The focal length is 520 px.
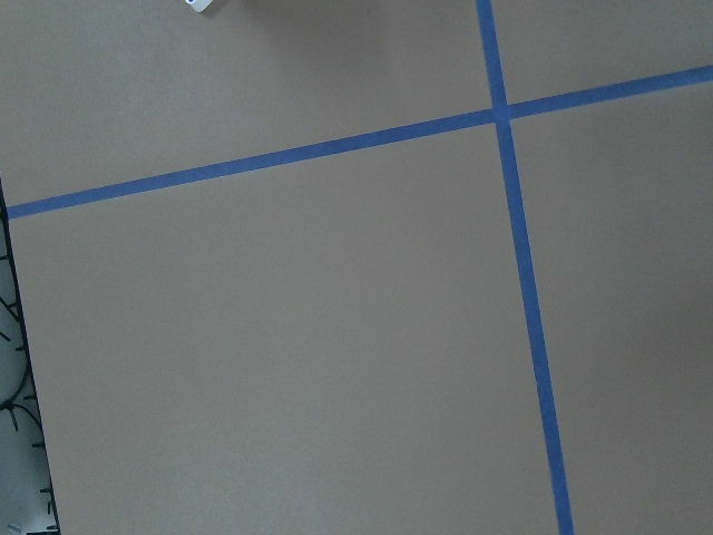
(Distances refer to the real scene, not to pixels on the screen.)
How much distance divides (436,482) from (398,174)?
0.740 ft

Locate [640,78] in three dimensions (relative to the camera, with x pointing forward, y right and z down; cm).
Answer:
(34.3, 18.8, -12.7)

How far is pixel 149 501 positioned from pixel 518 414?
29.8 centimetres

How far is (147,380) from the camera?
0.413 m

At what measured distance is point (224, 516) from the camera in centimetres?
40.7

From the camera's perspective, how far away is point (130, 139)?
0.406 m

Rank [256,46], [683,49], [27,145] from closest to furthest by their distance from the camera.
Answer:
[683,49]
[256,46]
[27,145]

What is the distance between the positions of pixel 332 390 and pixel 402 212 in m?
0.142

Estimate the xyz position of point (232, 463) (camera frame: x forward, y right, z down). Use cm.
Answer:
(40.4, -9.7, 15.0)

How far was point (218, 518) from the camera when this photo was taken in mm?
408

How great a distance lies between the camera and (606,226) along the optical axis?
35.1 cm

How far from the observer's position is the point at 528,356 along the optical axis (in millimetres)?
364

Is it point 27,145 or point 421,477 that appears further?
point 27,145

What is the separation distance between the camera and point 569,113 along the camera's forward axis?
13.84 inches

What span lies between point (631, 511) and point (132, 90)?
0.479 m

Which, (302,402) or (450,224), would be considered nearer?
(450,224)

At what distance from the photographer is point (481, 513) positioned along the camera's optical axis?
0.374 meters

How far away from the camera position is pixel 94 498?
426 millimetres

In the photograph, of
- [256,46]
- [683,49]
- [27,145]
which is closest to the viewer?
[683,49]

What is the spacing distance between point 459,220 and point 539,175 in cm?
6.2

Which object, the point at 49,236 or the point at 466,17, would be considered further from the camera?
the point at 49,236

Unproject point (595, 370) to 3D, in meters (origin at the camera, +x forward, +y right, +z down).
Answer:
(0.357, 0.164, 0.069)

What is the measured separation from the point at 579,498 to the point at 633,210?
0.204 metres
